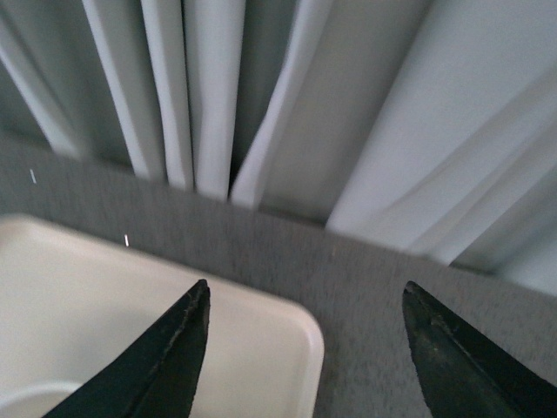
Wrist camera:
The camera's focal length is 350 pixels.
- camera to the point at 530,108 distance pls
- I'd say 19.4 centimetres.
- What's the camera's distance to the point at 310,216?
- I'd say 34.8 centimetres.
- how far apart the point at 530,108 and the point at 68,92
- Roughly 37.9 centimetres.
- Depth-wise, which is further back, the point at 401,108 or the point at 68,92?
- The point at 68,92 is the farther one.
